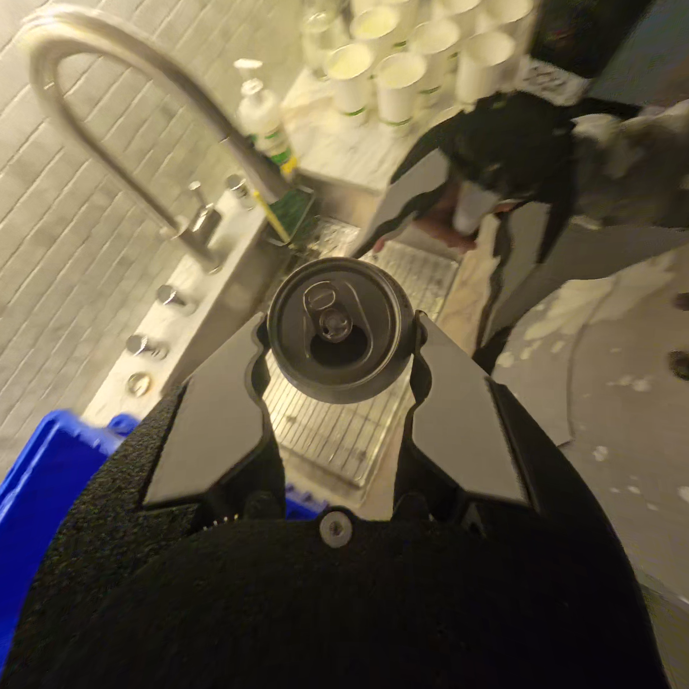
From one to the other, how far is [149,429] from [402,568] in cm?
6.8

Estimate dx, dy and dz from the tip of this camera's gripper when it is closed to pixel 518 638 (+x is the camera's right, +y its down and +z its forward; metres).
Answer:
(0.024, 0.055, -0.112)

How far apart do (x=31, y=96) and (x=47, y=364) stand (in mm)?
365

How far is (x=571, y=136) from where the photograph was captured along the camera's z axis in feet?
0.615

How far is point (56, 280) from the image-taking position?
43.5 centimetres

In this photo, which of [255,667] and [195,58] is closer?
[255,667]

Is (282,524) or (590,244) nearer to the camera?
(282,524)

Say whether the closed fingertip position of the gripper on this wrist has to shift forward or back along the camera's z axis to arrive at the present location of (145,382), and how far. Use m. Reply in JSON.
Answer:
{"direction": "forward", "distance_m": 0.399}

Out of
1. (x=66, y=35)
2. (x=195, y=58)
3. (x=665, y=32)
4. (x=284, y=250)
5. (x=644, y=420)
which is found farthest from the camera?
(x=665, y=32)

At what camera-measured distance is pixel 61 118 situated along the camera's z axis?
31.2 cm

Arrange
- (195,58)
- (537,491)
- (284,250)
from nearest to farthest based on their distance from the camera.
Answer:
(537,491)
(195,58)
(284,250)

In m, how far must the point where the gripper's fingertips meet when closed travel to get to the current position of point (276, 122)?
0.582

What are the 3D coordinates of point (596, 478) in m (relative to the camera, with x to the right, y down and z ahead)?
(0.209, 0.111, 0.240)

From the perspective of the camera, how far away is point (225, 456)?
0.069 m

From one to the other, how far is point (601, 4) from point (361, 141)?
61.8cm

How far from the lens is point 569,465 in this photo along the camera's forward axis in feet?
0.222

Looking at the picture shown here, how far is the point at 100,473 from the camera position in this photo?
0.066 meters

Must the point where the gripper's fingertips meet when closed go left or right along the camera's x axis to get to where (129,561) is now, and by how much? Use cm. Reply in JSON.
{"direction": "left", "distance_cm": 3.8}

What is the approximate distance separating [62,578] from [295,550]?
3.9 centimetres

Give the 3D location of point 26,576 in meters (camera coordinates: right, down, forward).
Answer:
(-0.411, 0.300, 0.374)

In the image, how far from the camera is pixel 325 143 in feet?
2.162

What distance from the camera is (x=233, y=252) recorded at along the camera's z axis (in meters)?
0.612

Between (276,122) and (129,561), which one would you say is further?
(276,122)

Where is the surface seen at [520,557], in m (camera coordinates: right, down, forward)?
(0.031, 0.038, 0.052)

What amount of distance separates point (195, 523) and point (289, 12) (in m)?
0.942

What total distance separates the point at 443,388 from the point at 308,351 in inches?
2.09

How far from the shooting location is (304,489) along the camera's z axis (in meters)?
0.469
